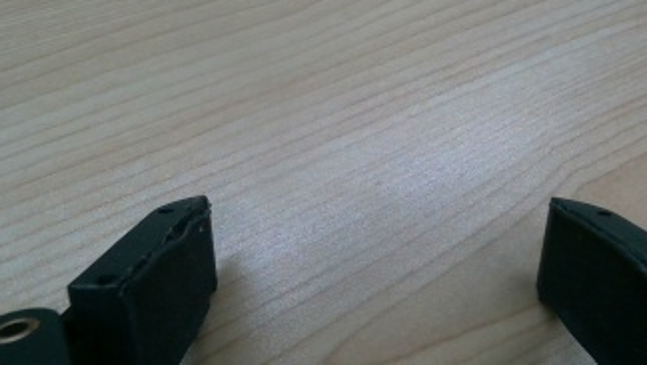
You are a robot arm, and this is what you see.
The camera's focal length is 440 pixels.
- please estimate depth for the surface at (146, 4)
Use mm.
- The surface at (146, 4) sits about 156mm away.
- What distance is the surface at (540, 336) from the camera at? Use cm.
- The depth is 9.6cm.
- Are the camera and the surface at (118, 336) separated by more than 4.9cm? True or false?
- True.
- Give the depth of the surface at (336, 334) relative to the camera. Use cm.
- The depth is 9.7cm.
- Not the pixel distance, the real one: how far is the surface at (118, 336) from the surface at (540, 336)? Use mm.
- I'd say 87mm.
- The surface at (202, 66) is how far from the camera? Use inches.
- The depth is 5.5in.
